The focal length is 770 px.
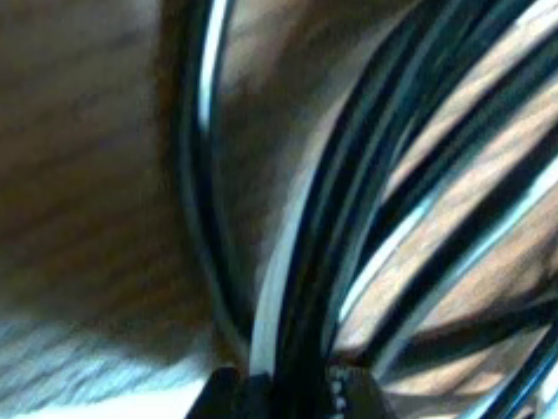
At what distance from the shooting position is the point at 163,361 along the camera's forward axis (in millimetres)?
97

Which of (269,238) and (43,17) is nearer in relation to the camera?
(43,17)

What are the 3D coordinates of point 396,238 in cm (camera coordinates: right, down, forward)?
(1.6, 0.4, 10.2)

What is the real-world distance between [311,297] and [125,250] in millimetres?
23

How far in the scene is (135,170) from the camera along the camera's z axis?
0.260 ft

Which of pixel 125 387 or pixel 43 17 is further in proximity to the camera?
pixel 125 387

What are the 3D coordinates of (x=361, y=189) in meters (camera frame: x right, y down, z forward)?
(0.010, -0.002, 0.090)

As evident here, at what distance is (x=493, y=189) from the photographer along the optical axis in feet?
0.383

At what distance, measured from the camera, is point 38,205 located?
7.5cm

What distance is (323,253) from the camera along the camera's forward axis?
9.1 cm

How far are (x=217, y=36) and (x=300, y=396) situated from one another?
0.145 ft

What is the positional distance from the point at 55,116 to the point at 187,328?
0.035 meters

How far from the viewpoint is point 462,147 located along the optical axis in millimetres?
101

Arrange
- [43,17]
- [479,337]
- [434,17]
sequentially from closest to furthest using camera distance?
[43,17] → [434,17] → [479,337]

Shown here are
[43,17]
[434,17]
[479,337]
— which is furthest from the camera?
[479,337]

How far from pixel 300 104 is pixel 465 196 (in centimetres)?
3.9

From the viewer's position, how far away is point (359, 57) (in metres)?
0.088

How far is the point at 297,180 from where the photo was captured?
9.3 cm

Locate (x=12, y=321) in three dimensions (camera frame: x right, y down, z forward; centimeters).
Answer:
(-2.7, 1.1, 8.1)

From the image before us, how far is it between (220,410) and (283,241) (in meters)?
0.022

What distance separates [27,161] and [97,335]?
0.082 feet

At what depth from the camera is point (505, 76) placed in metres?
0.102
